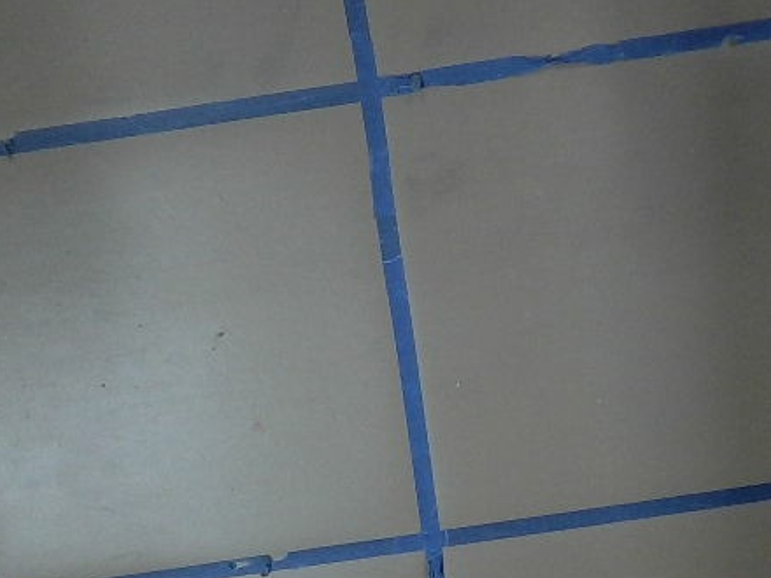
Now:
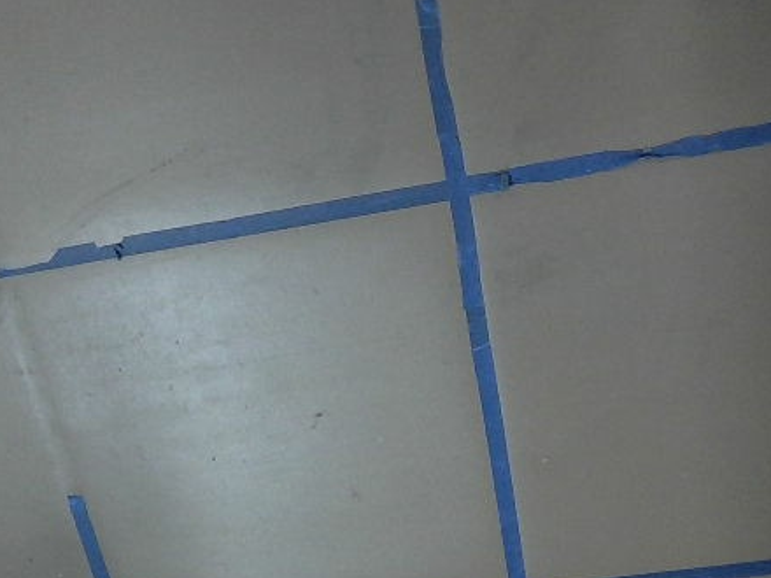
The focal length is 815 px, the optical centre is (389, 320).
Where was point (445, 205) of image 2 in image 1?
[357, 107]
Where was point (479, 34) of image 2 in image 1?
out of view
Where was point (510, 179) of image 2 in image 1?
[422, 81]
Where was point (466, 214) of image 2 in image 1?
[378, 117]
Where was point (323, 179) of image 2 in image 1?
[231, 76]
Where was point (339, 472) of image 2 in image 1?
[240, 399]
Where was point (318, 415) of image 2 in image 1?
[218, 335]
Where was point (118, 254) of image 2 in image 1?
[9, 152]
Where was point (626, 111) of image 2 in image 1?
[535, 16]
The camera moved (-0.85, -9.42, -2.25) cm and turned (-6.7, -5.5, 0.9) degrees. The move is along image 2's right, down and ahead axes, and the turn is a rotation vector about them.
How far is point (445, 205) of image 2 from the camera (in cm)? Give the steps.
Match in image 1: (357, 107)
Lens distortion: small
Without the rotation = (357, 107) rotated by (6.7, 5.5, -0.9) degrees = (431, 1)
Disparity in y = 1 - 205 = -204 px
Pixels from centre = 1 - 320 = -319 px
Depth = (focal length * move down - pixels from centre * move ahead) / disparity = (815 * (-9.42) - (-319) * (-2.25)) / (-204) = (-7677.3 - 717.75) / (-204) = -8395.05 / (-204) = 41.2 cm
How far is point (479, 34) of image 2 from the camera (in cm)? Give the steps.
Match in image 1: out of view, so can't triangulate
Estimated depth ~ 38.5 cm
